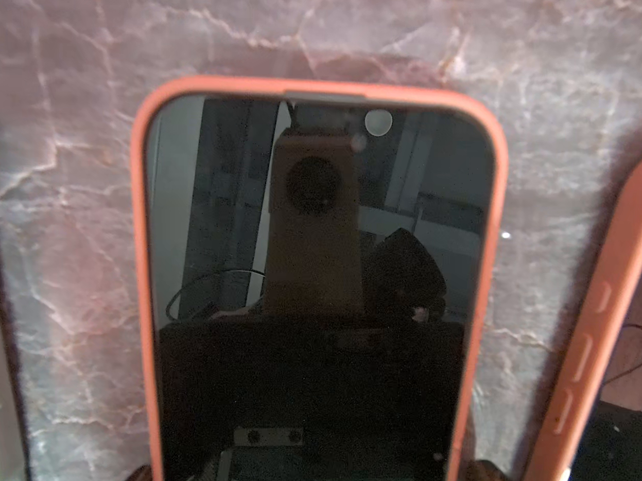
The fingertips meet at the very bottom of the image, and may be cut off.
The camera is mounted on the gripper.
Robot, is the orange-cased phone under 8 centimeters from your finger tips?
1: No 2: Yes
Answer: 2
